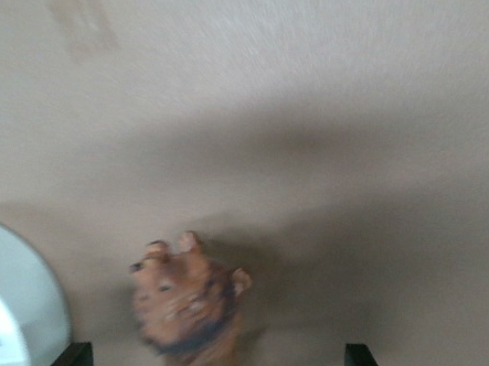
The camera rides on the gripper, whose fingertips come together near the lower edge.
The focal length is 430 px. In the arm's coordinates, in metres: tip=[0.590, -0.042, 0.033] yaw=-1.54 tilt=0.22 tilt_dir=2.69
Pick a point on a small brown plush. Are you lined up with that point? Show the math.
Small brown plush: pixel (185, 294)
Spot straight below the gripper: (220, 353)
Gap right in the image ≈ -0.006 m
Gap up in the image ≈ 0.038 m
Image right, in the arm's axes = (cos(yaw), sin(yaw)) = (cos(-1.54), sin(-1.54)) = (0.031, -1.000)
Image up, in the arm's axes = (-sin(yaw), cos(yaw)) = (1.000, 0.031)
Move = gap right · image right + gap up · image up = -0.006 · (0.031, -1.000) + 0.038 · (1.000, 0.031) = (0.038, 0.007) m
Goal = tip + move = (0.590, -0.042) + (0.038, 0.007) = (0.628, -0.035) m
Distance to move = √(0.038² + 0.007²) = 0.039 m
Lined up (within 0.02 m)? 0.039 ≥ 0.02, so no
